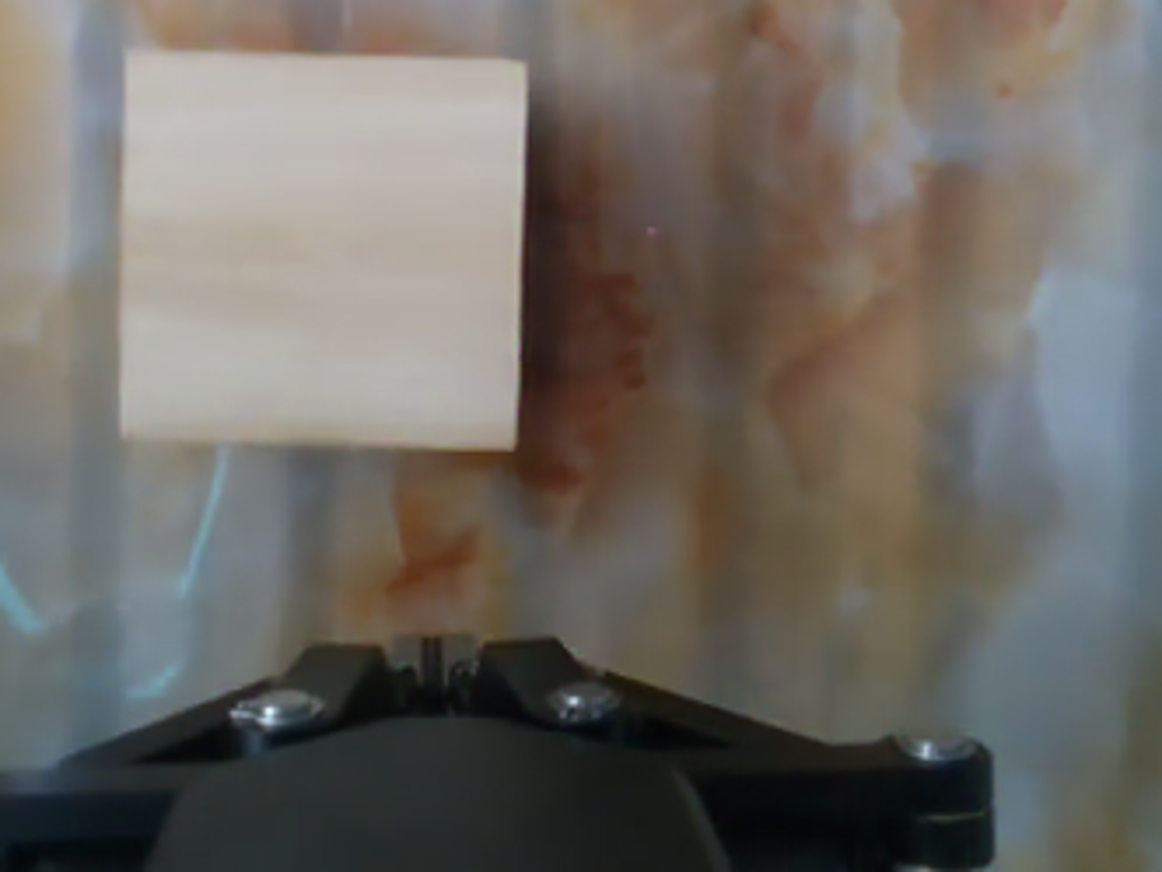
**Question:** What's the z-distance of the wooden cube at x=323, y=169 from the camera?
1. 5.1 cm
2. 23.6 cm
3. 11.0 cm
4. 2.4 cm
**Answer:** 2

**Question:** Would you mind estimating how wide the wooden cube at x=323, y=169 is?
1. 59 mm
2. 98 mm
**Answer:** 1

